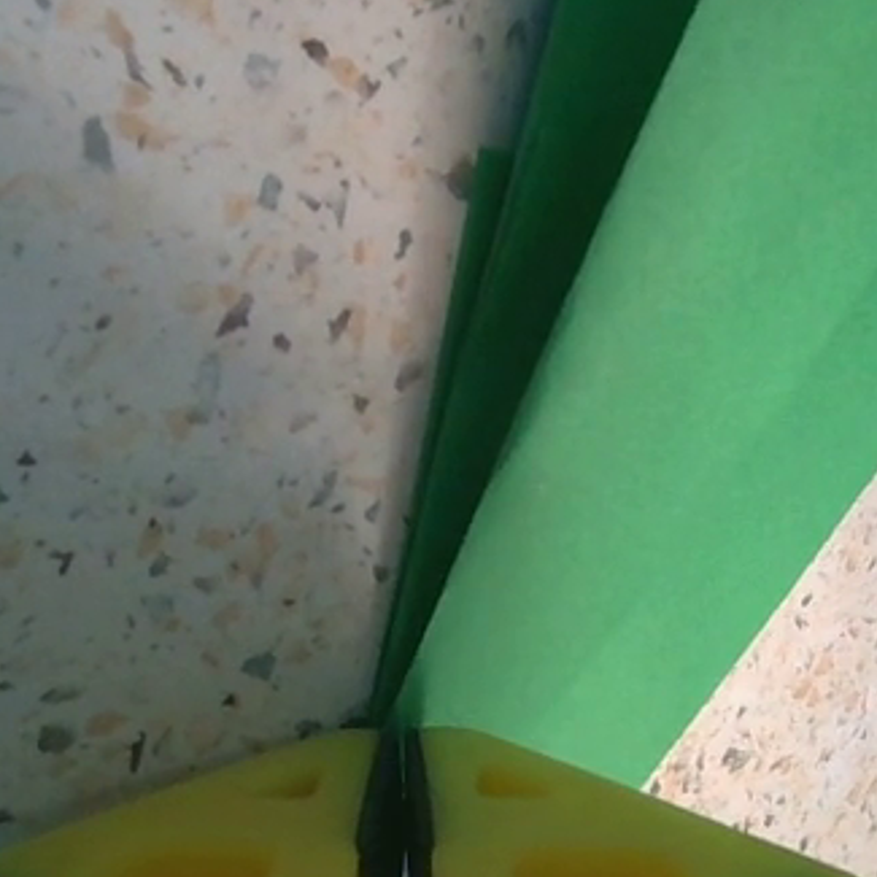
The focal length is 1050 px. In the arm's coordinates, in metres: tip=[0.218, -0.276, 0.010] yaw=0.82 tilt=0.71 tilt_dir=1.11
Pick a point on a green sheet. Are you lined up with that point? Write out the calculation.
Green sheet: pixel (821, 217)
Spot straight below the gripper: (383, 769)
Error right in the image ~ 0.055 m
Error up in the image ~ 0.045 m
Image right, in the arm's axes = (cos(yaw), sin(yaw)) = (cos(0.82), sin(0.82)) = (0.682, 0.731)
Image up, in the arm's axes = (-sin(yaw), cos(yaw)) = (-0.731, 0.682)
Move = error right * image right + error up * image up = 0.055 * (0.682, 0.731) + 0.045 * (-0.731, 0.682) = (0.005, 0.071) m
Goal = tip + move = (0.218, -0.276) + (0.005, 0.071) = (0.223, -0.205) m
Length of the move = sqrt(0.005**2 + 0.071**2) = 0.071 m
Lined up (within 0.02 m)? 0.071 >= 0.02, so no
